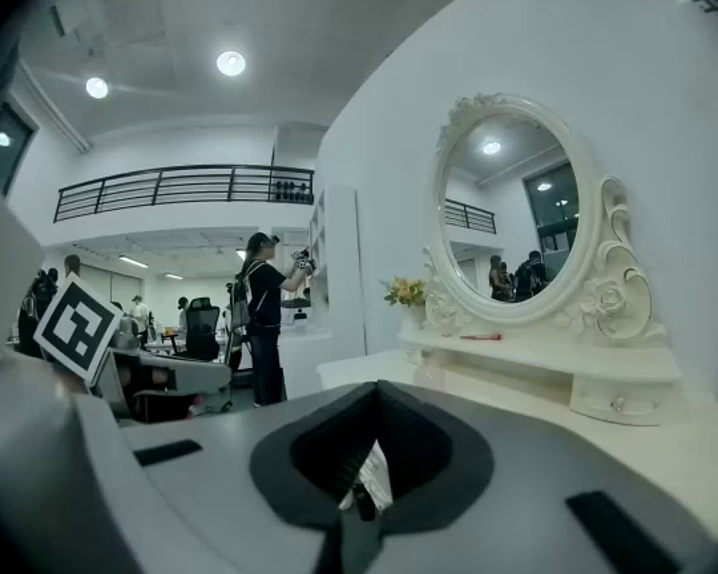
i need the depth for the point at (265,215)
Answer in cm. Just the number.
308.5
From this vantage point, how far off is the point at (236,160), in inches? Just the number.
121.9
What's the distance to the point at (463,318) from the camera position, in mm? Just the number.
579
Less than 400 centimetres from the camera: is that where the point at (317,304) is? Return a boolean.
true
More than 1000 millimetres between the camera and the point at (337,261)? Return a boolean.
true
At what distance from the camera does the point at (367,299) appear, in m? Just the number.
1.358
